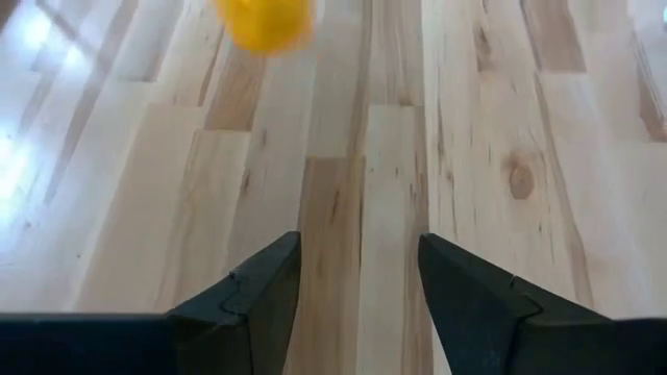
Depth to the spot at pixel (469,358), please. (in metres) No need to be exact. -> 0.08 m.
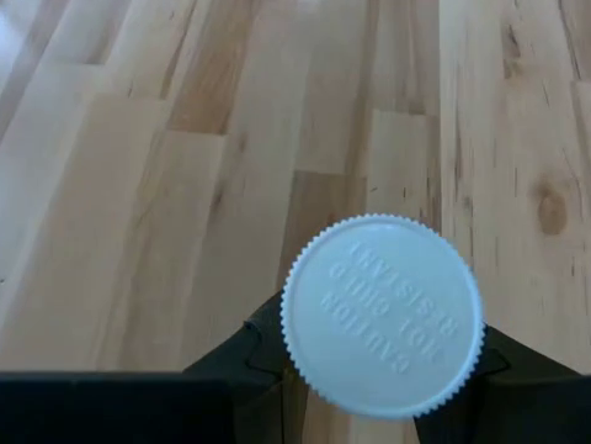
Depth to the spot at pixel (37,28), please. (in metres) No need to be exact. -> 0.29 m.
